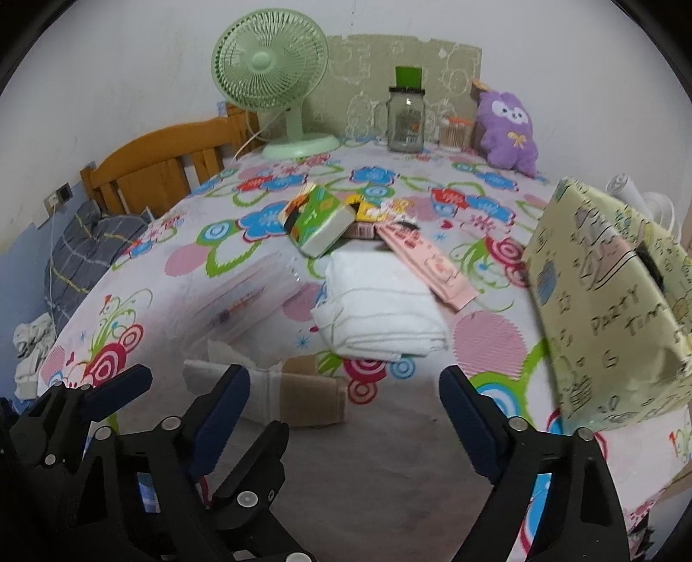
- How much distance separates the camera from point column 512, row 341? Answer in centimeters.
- Approximately 15.5 cm.
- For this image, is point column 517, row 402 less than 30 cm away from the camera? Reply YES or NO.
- YES.
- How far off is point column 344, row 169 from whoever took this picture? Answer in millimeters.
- Approximately 394 mm.
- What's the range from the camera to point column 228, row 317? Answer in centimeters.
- Approximately 17.2 cm.
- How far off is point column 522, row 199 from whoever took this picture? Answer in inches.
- Approximately 12.5 in.
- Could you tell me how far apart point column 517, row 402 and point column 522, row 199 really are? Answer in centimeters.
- Approximately 32.9 cm.
